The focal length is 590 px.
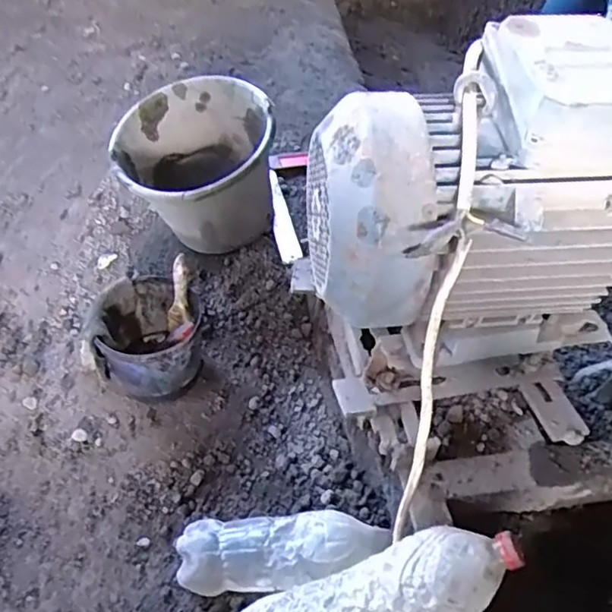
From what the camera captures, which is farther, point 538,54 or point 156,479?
point 156,479

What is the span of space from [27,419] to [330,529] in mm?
490

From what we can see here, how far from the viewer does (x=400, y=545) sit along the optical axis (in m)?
0.572

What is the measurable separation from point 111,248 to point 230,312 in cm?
27.4

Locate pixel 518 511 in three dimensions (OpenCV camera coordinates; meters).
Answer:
(0.258, 0.250, 0.714)

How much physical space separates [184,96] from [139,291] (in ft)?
1.301

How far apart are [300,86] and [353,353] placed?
871 mm

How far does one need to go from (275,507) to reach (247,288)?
391 mm

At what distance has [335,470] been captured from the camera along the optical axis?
0.790 m

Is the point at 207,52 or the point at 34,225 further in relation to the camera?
the point at 207,52

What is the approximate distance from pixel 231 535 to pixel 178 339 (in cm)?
27.1

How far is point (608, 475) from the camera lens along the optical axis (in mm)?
695

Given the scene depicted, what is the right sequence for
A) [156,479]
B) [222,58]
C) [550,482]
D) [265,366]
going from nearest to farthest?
1. [550,482]
2. [156,479]
3. [265,366]
4. [222,58]

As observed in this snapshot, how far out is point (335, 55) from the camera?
1494 millimetres

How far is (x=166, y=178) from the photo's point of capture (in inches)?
41.67

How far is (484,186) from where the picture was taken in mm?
502

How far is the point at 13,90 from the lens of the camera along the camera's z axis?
1.402 metres

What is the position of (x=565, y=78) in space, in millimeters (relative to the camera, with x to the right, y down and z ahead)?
(210, -184, 475)

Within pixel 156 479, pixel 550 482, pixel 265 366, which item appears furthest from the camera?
pixel 265 366

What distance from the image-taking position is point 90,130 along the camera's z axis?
4.346ft

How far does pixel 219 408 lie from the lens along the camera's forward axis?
0.879m

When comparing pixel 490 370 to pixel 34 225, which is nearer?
pixel 490 370

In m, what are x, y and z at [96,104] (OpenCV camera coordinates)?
(-0.502, -0.484, 1.408)
